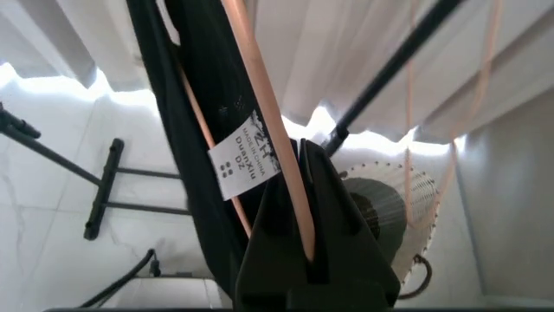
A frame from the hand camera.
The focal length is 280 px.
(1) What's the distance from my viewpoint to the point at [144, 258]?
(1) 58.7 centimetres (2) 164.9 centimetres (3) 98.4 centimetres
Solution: 3
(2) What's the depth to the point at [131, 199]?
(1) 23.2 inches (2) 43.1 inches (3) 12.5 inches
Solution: 2
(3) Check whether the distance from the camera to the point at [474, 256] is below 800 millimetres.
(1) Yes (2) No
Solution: 2
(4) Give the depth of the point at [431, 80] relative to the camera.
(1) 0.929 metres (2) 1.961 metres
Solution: 1
